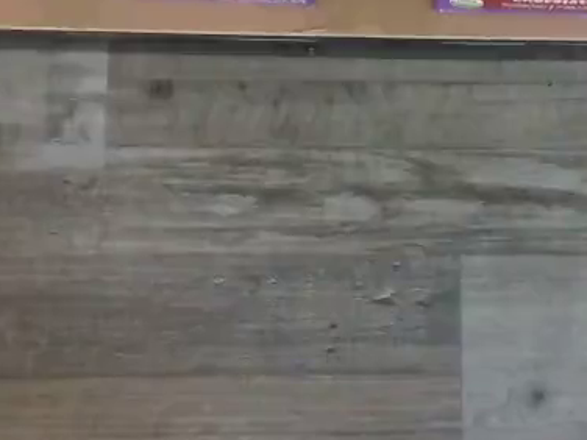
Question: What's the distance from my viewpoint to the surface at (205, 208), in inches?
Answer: Its depth is about 26.0 in.

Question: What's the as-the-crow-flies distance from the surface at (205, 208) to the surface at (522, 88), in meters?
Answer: I'd say 0.239 m.

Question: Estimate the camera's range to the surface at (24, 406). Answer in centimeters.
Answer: Looks like 65.9 cm.

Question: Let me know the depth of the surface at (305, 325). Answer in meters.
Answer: Maybe 0.650 m.

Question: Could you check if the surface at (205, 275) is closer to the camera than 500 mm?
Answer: No

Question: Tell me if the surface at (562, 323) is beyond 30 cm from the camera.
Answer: Yes

